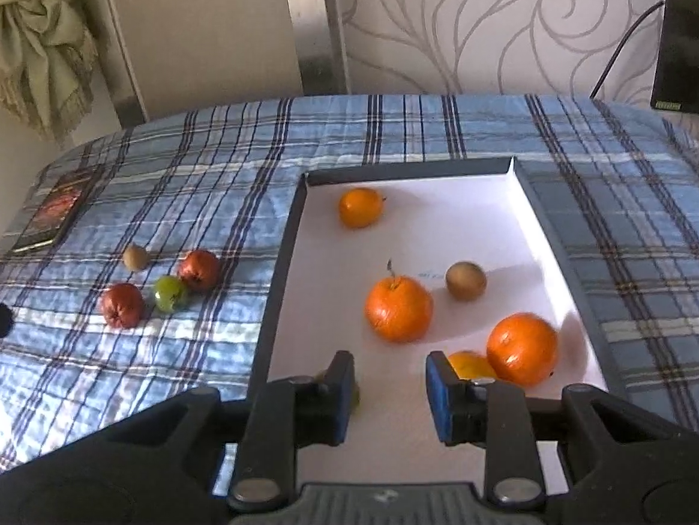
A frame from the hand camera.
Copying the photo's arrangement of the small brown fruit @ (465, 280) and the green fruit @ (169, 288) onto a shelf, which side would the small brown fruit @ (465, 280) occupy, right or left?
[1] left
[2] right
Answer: 2
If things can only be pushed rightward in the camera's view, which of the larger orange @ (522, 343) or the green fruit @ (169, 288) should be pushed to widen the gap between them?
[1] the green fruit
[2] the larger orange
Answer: 2
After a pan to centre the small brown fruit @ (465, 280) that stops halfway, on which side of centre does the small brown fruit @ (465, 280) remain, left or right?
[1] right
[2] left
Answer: 1
